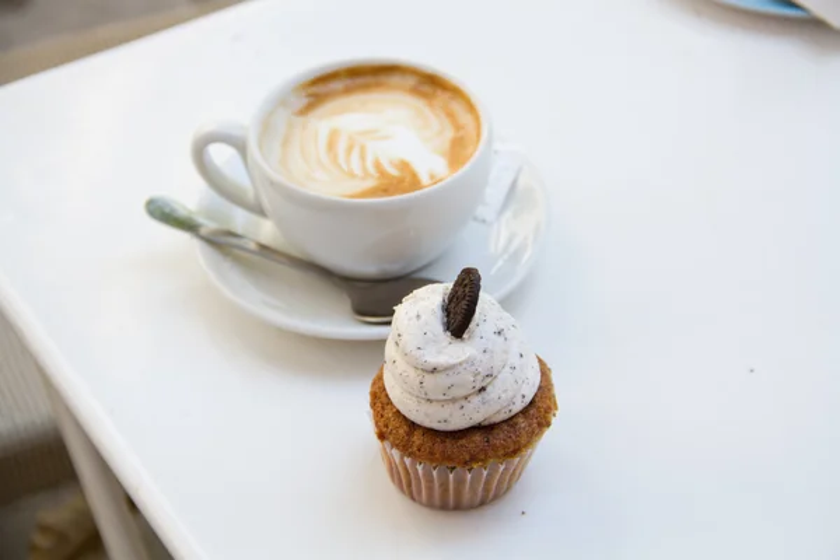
Measured point to point, the white saucer located at (329, 305) and the white ceramic cup located at (349, 219) are 2 in apart.
To grasp the white ceramic cup located at (349, 219), the gripper must open about 4 in.
The true width of the coffee cup located at (360, 163) is 4 in.
The camera is separated from the cupcake by 19 in.
